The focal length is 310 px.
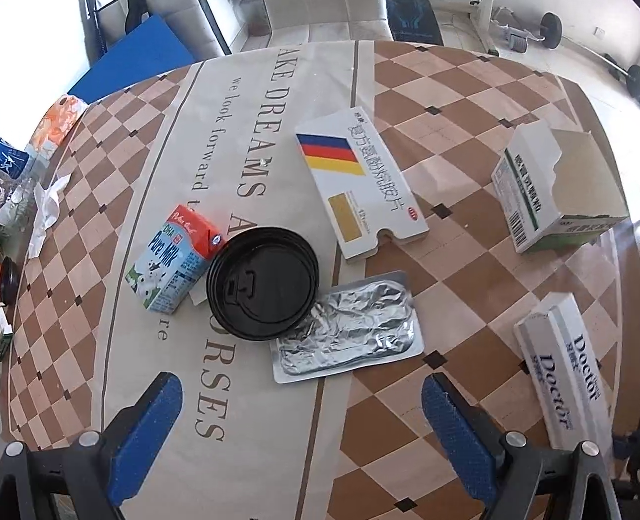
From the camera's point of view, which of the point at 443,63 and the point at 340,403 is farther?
the point at 443,63

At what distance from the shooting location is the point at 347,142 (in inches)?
10.00

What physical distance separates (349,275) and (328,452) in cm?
13.3

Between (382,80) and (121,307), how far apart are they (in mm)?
360

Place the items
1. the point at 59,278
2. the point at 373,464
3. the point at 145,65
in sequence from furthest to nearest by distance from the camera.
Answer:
the point at 145,65 > the point at 59,278 > the point at 373,464

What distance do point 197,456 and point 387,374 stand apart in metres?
0.170

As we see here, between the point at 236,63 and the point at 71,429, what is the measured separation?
0.505 meters

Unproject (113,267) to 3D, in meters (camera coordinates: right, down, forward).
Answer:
(-0.217, 0.003, 0.269)

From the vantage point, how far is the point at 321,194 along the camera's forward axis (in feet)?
0.791

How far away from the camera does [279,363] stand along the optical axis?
0.691 feet

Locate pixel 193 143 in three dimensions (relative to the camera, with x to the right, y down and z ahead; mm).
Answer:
(-137, -131, 300)

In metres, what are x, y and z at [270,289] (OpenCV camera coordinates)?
(-0.037, 0.022, 0.225)

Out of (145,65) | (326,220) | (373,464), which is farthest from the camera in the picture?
(145,65)

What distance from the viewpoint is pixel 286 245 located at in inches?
9.11

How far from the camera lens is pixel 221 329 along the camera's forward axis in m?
0.230

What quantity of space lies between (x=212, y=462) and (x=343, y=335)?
0.151 metres

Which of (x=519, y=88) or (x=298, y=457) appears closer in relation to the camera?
(x=298, y=457)

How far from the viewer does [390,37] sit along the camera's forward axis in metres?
0.751

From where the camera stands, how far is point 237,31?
1300mm

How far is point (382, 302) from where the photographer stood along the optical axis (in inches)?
8.32

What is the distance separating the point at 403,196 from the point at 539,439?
22.4 cm

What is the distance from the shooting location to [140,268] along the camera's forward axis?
22.5 cm

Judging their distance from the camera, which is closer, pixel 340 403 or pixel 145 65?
pixel 340 403
